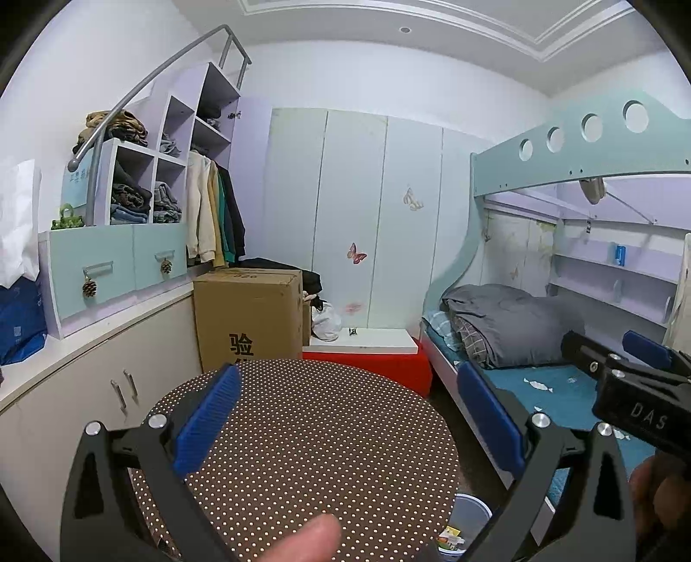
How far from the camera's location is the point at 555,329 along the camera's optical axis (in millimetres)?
1119

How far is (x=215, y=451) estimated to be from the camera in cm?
32.5

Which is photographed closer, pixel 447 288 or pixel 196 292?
pixel 196 292

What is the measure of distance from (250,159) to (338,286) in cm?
102.5

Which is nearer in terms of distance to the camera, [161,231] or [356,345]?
[161,231]

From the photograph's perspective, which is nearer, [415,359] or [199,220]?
[199,220]

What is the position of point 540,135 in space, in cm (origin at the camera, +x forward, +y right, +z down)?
(81.2, 87.8, -69.7)

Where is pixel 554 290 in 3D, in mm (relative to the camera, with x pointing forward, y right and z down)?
(1694, 1706, 13)

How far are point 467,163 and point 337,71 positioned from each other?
1.142m

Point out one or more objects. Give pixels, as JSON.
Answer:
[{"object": "polka-dot tablecloth", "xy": [311, 450]}]

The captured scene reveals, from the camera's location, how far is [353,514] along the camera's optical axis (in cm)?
25.1

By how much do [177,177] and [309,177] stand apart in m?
0.840

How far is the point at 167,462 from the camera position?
4.9cm

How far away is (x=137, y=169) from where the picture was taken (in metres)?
0.745

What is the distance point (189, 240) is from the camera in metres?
1.063

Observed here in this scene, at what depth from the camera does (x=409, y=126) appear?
152.5 centimetres

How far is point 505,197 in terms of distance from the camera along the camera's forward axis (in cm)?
157.5

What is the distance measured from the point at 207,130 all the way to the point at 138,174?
577mm
